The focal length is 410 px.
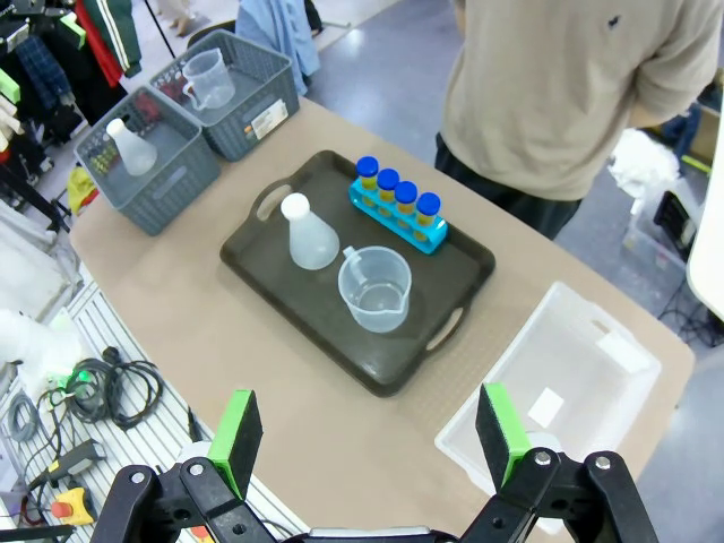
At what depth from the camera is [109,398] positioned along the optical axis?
2.463 ft

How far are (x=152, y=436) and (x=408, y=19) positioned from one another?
275.7 centimetres

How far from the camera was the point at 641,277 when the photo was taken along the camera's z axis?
5.002 feet

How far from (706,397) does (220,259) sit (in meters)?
1.92

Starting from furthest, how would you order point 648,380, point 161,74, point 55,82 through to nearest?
point 55,82 → point 161,74 → point 648,380

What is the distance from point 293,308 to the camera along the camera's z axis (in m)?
0.66

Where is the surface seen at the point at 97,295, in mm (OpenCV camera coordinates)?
(-663, 41, 879)

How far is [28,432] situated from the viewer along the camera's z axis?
744 mm

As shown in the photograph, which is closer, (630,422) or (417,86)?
(630,422)

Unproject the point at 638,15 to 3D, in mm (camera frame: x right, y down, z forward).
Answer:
(348, -333, 352)

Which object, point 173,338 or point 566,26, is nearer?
point 566,26

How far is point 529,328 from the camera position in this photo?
0.53 metres

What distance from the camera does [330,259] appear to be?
66.8cm

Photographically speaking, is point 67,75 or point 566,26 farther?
point 67,75

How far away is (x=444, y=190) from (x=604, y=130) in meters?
0.31

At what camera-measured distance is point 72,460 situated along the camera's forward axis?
673 millimetres

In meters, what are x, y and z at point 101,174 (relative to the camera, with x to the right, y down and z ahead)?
(-0.614, -0.246, 0.806)

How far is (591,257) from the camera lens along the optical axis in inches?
62.72

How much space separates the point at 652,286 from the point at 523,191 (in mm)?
1236

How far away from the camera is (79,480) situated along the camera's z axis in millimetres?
695

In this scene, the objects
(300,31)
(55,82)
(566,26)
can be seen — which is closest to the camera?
(566,26)

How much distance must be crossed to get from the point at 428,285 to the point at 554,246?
0.767ft

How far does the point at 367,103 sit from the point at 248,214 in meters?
1.61
